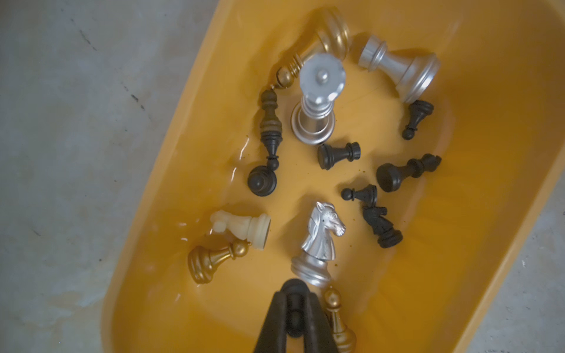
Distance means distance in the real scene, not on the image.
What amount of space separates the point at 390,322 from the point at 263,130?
14.8 centimetres

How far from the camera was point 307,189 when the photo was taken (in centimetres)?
14.9

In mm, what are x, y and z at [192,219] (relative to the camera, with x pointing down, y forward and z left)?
(22, 127, 61)

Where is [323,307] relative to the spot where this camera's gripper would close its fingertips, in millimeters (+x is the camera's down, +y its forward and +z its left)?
(40, 59, -28)

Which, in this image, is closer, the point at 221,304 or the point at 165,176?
the point at 165,176

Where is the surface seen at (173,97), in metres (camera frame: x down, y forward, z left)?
(-0.059, 0.146, 0.084)

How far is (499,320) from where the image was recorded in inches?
6.34

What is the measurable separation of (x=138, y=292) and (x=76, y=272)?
0.344 feet

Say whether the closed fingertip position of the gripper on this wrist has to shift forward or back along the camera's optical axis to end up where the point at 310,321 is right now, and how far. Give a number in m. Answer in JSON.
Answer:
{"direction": "back", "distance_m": 0.022}

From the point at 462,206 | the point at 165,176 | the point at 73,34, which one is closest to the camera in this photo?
the point at 165,176

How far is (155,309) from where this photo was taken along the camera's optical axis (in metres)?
0.117

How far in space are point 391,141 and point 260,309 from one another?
157 mm

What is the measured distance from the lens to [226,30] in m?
0.084

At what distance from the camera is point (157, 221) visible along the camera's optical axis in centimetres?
9.4

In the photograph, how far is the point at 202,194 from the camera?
12.6 centimetres

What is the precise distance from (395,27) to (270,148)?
10.3cm

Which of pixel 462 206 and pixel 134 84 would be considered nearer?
pixel 462 206

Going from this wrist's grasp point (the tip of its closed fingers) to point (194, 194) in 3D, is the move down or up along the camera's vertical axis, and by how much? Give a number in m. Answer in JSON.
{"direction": "up", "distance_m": 0.044}

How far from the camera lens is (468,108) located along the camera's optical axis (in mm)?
131

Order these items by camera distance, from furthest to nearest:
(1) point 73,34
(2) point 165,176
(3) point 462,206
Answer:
(1) point 73,34 > (3) point 462,206 > (2) point 165,176

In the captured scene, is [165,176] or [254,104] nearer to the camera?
[165,176]

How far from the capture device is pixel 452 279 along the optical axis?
107 millimetres

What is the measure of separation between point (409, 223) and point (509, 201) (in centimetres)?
5.8

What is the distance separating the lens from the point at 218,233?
14.9 centimetres

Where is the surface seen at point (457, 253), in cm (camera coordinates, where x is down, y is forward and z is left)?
(3.7, 11.0, -9.5)

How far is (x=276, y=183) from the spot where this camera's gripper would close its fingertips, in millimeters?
70

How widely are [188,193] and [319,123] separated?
0.085 m
